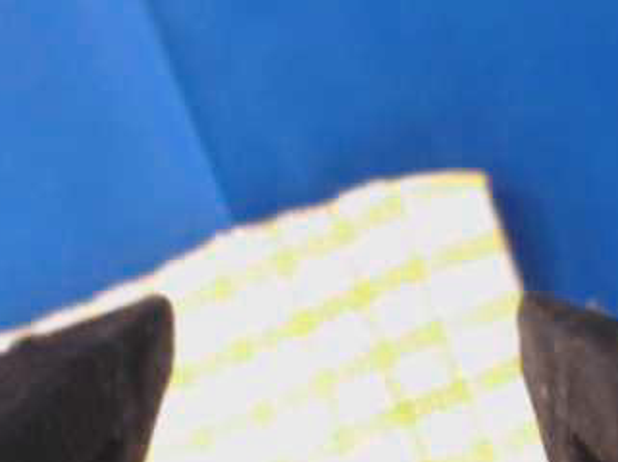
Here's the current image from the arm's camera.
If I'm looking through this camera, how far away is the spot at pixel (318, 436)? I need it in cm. It's 25.4 cm away.
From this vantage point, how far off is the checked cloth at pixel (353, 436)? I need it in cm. The depth is 25.4 cm.
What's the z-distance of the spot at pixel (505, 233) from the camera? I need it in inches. Around 10.5 in.
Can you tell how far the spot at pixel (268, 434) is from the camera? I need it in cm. Approximately 25.5 cm.
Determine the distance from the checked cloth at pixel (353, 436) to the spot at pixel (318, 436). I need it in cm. Around 0.7 cm, point to point.
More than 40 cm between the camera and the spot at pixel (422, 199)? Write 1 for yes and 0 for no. 0
